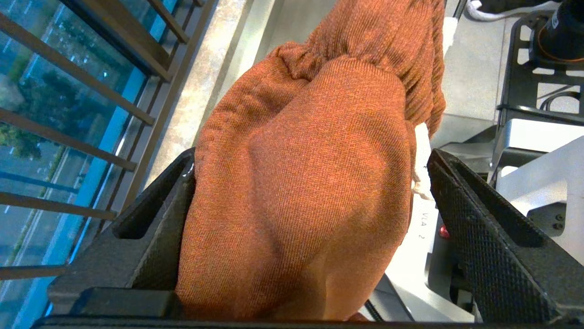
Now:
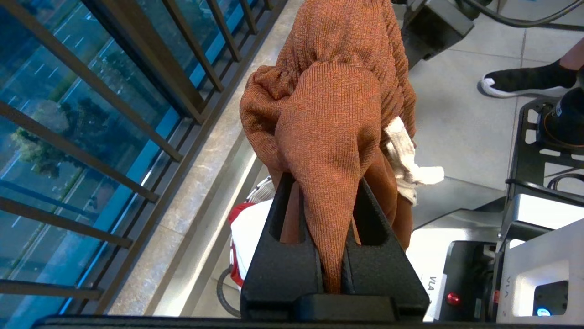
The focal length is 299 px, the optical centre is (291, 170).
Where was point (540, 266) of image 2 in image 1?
[535, 189]
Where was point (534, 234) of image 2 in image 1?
[528, 159]
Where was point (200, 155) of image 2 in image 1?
[174, 115]
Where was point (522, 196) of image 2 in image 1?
[514, 121]
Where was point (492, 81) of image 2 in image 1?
[478, 3]
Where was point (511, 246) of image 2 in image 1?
[503, 173]
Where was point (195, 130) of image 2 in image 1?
[164, 88]
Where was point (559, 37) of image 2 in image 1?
out of view
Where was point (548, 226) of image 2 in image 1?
[541, 149]
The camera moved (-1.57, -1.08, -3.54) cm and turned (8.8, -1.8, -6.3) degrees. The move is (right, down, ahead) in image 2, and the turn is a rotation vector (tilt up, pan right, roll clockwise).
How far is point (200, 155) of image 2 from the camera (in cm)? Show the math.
In image 1: (174, 115)
Lens distortion: small
Corrected for the turn = (174, 115) rotated by (-8.8, 1.8, 6.3) degrees = (191, 150)
Disparity in x = 191 - 200 = -9 px, too small to triangulate
Depth by eye: about 91.2 cm
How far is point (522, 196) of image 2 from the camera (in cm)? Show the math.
In image 1: (514, 121)
Lens distortion: small
Corrected for the turn = (514, 121) rotated by (-8.8, 1.8, 6.3) degrees = (529, 192)
Disparity in x = 529 - 522 = 7 px, too small to triangulate
Depth by eye: about 52.8 cm
